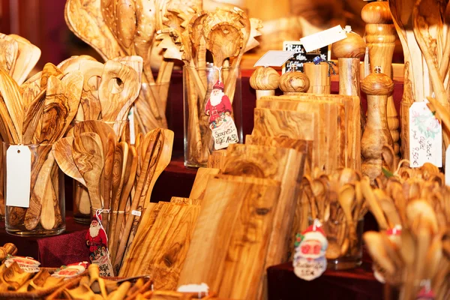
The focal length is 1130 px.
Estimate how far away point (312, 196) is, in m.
1.804
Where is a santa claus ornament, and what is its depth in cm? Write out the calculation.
Location: (220, 117)
Endpoints: (217, 68), (225, 147)
Size in the image = sqrt((225 - 217)^2 + (147 - 68)^2) = 79 px
Real size ≈ 15.6 cm
Depth = focal length * real size / size in the image = 1130 * 15.6 / 79 = 223.1 cm
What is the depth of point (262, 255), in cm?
179.8
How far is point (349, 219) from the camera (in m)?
1.785
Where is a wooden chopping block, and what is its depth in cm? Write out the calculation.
Location: (349, 121)
Endpoints: (315, 94), (360, 169)
Size in the image = sqrt((360 - 315)^2 + (169 - 94)^2) = 87 px
Real size ≈ 15.4 cm
Depth = focal length * real size / size in the image = 1130 * 15.4 / 87 = 200.0 cm
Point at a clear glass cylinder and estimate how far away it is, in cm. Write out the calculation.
Location: (82, 190)
Endpoints: (74, 219), (122, 121)
Size in the image = sqrt((122 - 74)^2 + (219 - 121)^2) = 109 px
Real size ≈ 22.1 cm
Depth = focal length * real size / size in the image = 1130 * 22.1 / 109 = 229.1 cm
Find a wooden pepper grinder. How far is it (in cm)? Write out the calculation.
Location: (376, 122)
Endpoints: (371, 179), (379, 67)
Size in the image = sqrt((379 - 371)^2 + (179 - 67)^2) = 112 px
Real size ≈ 20.6 cm
Depth = focal length * real size / size in the image = 1130 * 20.6 / 112 = 207.8 cm
